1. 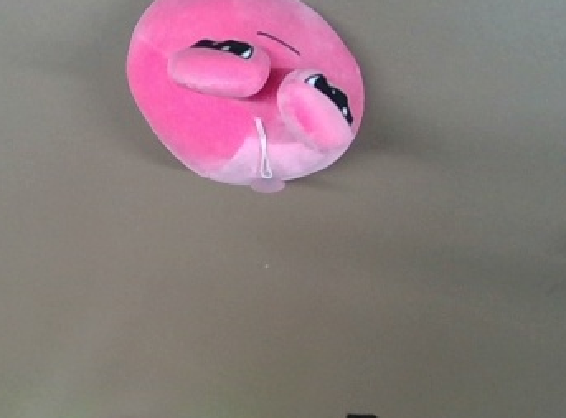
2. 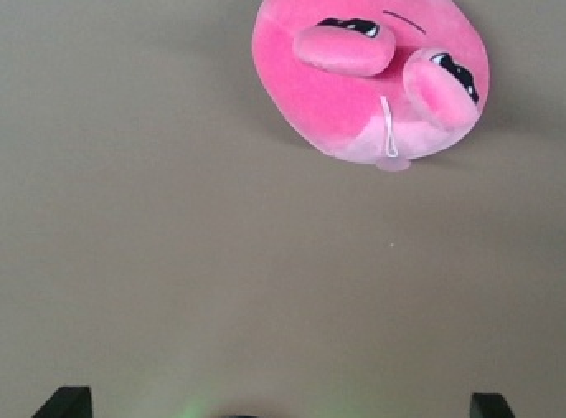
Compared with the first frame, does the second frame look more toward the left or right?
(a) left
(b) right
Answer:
(a)
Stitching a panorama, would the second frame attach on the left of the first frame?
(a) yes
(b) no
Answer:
(a)
